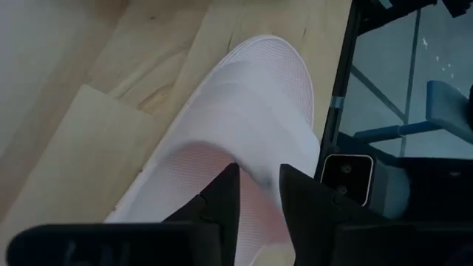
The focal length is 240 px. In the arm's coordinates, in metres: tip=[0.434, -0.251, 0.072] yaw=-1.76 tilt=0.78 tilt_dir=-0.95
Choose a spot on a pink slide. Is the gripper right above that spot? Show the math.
Pink slide: at (242, 124)
Where the gripper would land: (204, 177)
Gap right in the picture: about 0.018 m
Gap up in the picture: about 0.035 m
Picture right, in the arm's axes = (cos(yaw), sin(yaw)) = (cos(-1.76), sin(-1.76)) = (-0.188, -0.982)
Picture up, in the arm's axes = (-sin(yaw), cos(yaw)) = (0.982, -0.188)
Move = gap right * picture right + gap up * picture up = 0.018 * (-0.188, -0.982) + 0.035 * (0.982, -0.188) = (0.031, -0.024) m
New position = tip + move = (0.434, -0.251) + (0.031, -0.024) = (0.465, -0.275) m
Length of the move = sqrt(0.031^2 + (-0.024)^2) = 0.039 m
Lined up (within 0.02 m)? 0.039 >= 0.02, so no
